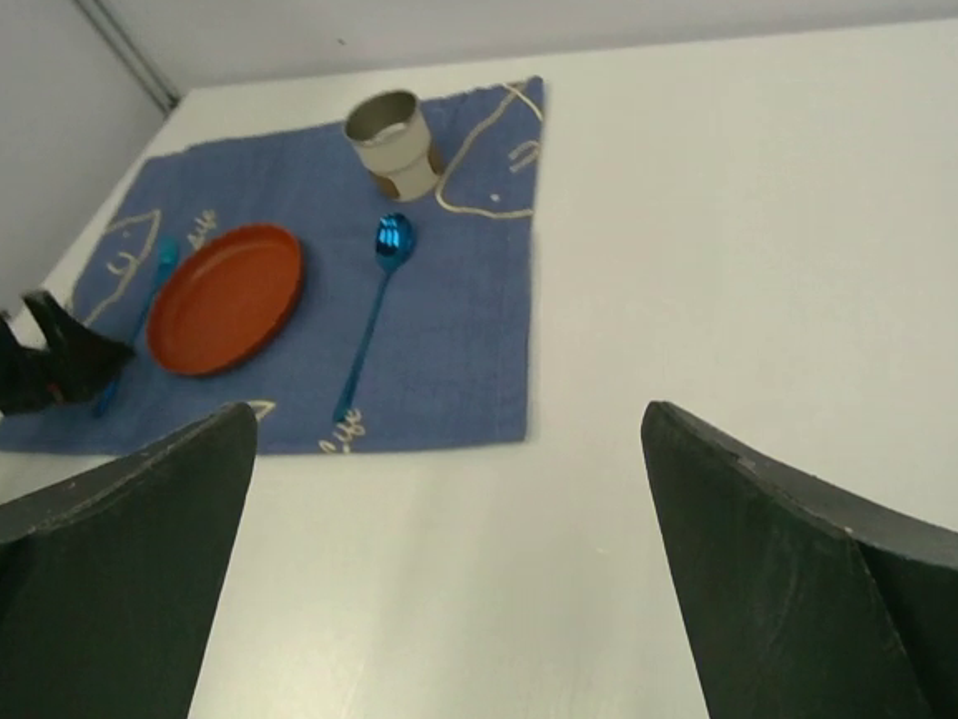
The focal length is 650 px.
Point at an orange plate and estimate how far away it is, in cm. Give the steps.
Pixel: (228, 298)
Endpoints: (162, 366), (292, 236)
Size in the image = sqrt((292 - 162)^2 + (366 - 236)^2) = 184 px
True size ≈ 17.6 cm
Depth = focal length * true size / size in the image = 650 * 17.6 / 184 = 62.2 cm
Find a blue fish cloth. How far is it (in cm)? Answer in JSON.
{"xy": [447, 371], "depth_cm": 51.2}
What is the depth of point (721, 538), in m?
0.107
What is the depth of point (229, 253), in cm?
68.0
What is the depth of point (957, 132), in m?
0.501
